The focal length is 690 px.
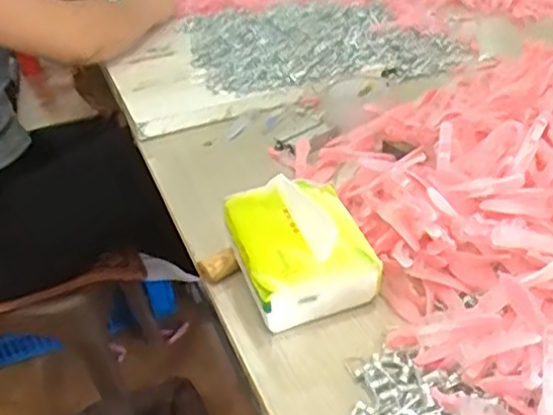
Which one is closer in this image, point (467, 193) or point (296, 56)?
point (467, 193)

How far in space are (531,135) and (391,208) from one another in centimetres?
13.4

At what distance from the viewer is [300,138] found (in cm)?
81.2

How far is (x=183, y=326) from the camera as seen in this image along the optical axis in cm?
165.1

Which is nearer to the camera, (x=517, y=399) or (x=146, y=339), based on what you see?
(x=517, y=399)

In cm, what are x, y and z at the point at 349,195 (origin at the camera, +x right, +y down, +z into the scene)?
(6.8, -1.1, 63.6)

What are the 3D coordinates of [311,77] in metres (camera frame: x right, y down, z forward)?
(0.050, -0.184, 0.973)

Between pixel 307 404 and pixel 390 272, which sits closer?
pixel 307 404

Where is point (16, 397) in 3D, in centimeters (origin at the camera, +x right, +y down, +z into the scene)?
(-55.2, 40.3, 148.6)

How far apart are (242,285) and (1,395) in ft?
3.638

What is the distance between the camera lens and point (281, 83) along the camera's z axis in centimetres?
96.8

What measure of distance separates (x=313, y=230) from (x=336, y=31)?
2.166ft

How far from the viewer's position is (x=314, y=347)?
1.658 ft

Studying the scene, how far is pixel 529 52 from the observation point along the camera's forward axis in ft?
2.272

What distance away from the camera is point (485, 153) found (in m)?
0.602

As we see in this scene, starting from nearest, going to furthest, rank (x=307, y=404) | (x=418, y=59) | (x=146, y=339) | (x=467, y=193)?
(x=307, y=404), (x=467, y=193), (x=418, y=59), (x=146, y=339)

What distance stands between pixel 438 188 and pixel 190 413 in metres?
0.550

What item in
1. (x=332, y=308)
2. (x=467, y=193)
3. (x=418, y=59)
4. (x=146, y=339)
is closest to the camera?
(x=332, y=308)

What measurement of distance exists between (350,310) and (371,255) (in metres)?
0.047

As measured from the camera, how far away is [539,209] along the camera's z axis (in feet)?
1.794

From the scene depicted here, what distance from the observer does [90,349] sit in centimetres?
115.1

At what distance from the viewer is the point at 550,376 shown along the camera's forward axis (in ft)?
1.313

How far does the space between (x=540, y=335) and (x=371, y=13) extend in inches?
31.72
